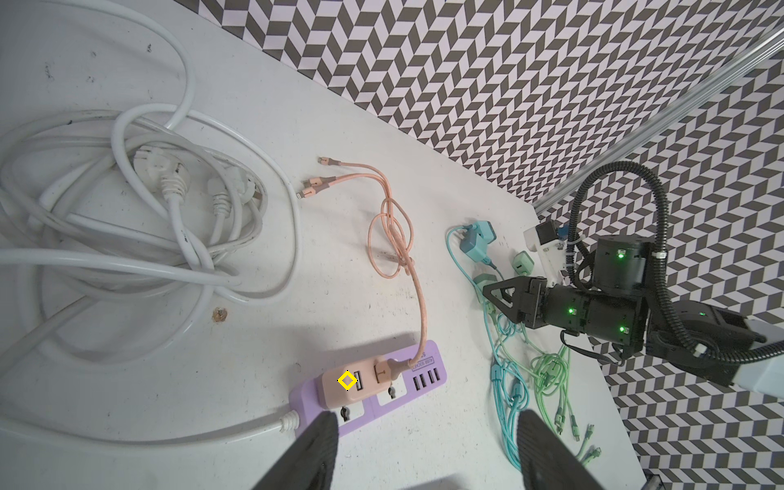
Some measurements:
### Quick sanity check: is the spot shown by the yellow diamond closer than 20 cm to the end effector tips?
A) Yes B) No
A) Yes

